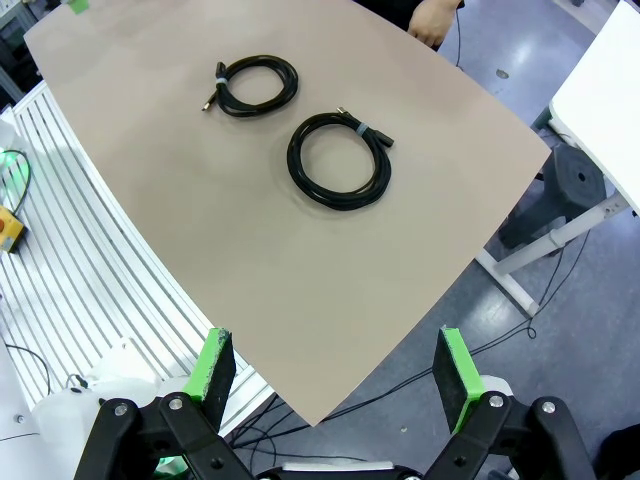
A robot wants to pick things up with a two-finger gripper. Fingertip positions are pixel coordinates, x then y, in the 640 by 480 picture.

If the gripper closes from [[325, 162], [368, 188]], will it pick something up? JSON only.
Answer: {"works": false, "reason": "too_narrow"}

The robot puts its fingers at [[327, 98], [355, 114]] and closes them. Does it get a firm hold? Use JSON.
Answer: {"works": false, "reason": "slips"}

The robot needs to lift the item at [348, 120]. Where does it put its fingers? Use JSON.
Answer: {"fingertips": [[365, 164], [398, 170]]}

